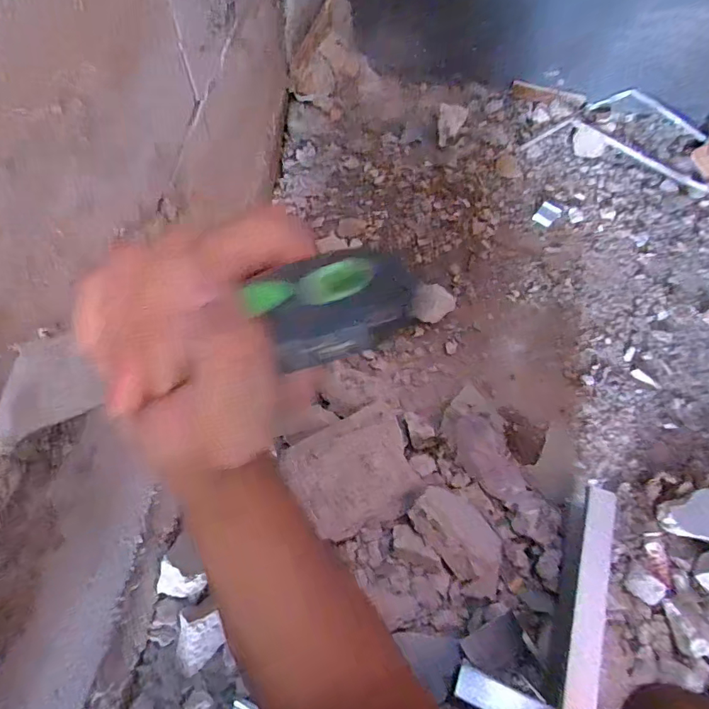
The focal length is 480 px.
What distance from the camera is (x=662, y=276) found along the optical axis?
89.7 cm

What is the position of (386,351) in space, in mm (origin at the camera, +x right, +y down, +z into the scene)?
(52, -5, 771)

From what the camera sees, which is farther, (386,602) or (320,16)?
(320,16)

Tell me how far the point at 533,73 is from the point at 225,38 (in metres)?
0.71

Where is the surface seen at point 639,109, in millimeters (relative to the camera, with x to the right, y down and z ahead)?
(604, -520, 1011)

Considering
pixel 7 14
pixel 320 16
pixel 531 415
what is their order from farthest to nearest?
pixel 320 16
pixel 531 415
pixel 7 14

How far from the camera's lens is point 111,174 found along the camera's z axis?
1.154 ft

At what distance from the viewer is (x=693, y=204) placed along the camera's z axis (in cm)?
97.8

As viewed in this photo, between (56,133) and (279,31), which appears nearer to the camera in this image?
(56,133)

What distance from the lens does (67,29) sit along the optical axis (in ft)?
0.93

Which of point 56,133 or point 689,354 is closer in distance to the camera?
point 56,133

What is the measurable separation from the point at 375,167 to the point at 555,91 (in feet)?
1.37

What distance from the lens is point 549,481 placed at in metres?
0.70

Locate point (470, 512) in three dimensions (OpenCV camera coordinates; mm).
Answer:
(160, 217, 656)

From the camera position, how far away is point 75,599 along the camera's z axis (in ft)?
1.27

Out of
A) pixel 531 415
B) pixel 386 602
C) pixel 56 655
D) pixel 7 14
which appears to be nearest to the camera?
pixel 7 14

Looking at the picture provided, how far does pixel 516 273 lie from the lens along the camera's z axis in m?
0.88

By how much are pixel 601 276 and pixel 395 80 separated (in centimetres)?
59.0

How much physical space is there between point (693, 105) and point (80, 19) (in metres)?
1.11

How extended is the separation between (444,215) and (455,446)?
452 millimetres

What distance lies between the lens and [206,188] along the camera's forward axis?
1.723 ft

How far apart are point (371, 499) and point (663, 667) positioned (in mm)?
424

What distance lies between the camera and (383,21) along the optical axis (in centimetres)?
96.1
